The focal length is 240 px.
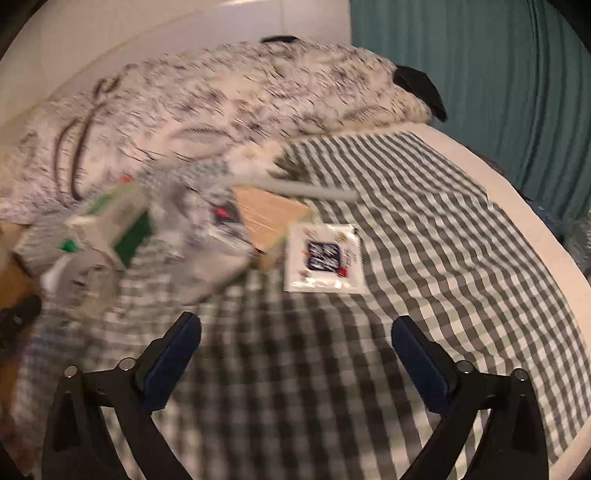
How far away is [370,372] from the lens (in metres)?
0.125

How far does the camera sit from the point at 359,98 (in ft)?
1.488

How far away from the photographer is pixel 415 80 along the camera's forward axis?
1.770ft

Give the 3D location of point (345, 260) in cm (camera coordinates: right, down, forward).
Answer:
(4.2, 1.7, 19.5)

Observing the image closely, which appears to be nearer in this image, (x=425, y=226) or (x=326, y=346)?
(x=326, y=346)

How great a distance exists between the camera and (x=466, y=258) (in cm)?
18.1

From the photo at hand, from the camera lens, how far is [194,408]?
117mm

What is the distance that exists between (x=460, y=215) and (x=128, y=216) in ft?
1.287

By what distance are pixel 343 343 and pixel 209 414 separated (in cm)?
10.3

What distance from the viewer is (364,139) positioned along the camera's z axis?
39.8cm

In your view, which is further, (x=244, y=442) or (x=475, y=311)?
(x=475, y=311)

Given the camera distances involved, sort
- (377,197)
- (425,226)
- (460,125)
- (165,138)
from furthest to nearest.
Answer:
1. (460,125)
2. (165,138)
3. (377,197)
4. (425,226)

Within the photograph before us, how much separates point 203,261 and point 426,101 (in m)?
0.723

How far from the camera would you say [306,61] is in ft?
1.528

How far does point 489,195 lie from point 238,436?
389 mm

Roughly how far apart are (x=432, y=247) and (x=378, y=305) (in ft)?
0.284

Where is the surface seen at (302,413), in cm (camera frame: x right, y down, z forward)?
(0.4, 10.5, 11.3)

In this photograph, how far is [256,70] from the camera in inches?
17.33

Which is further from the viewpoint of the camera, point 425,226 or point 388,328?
point 425,226

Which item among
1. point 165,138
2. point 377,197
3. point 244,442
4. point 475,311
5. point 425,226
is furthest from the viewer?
point 165,138

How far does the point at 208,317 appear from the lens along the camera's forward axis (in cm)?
16.9

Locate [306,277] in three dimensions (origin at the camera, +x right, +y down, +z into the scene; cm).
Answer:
(0.9, 3.0, 18.6)

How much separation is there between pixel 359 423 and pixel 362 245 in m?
0.153
